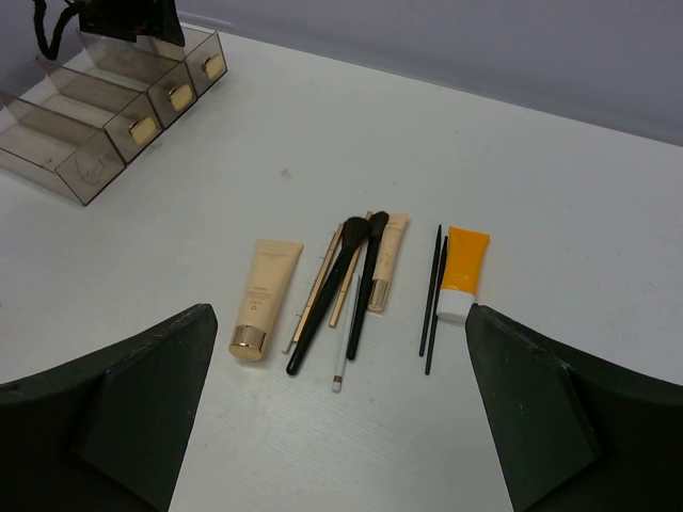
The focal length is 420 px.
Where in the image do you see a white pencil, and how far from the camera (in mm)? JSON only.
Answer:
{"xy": [342, 354], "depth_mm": 403}

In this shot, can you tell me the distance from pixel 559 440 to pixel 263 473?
323 millimetres

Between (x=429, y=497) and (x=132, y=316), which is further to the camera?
(x=132, y=316)

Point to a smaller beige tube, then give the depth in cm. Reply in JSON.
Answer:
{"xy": [386, 261], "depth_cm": 44.5}

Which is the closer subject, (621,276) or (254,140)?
(621,276)

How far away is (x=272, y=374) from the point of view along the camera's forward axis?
15.66 inches

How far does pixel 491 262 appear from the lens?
456 mm

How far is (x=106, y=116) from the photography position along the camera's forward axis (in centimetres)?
62.0

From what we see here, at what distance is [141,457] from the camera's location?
3.79 inches

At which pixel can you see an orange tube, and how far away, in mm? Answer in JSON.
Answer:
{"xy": [463, 270], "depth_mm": 435}

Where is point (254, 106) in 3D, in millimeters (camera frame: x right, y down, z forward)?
(-123, -220, 622)

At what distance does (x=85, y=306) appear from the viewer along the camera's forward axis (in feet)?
1.46

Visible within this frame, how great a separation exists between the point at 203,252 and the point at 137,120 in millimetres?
215

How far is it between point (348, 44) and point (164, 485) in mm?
721

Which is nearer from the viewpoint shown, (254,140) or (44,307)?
(44,307)

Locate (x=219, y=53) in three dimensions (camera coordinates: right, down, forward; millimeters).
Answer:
(-180, -305, 634)

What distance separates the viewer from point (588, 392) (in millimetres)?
74

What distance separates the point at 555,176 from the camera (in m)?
0.52

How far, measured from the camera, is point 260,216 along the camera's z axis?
505mm

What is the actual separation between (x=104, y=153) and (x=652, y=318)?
642 millimetres
